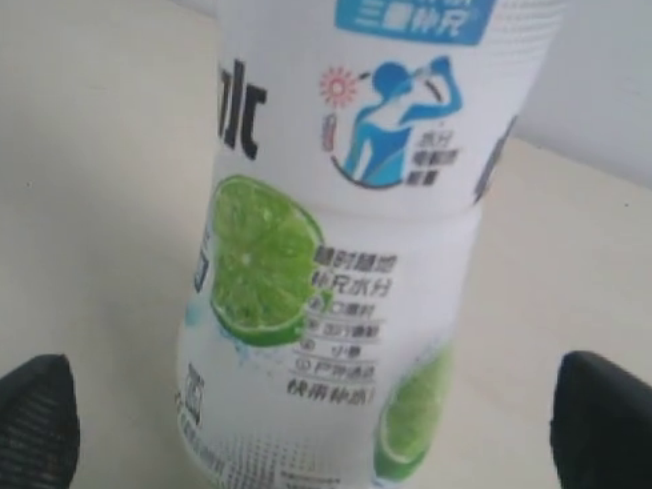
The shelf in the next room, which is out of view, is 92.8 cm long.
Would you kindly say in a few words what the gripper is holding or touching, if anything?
Nothing at the moment
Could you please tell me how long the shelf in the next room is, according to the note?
According to the note, the shelf in the next room is 92.8 cm long.
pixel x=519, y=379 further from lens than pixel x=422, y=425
Yes
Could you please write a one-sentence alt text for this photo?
A white drink bottle decorated with lime slices and Chinese text stands between two dark gripper fingers.
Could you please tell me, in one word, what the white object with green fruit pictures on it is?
Bottle
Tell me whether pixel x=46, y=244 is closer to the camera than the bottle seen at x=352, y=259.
No
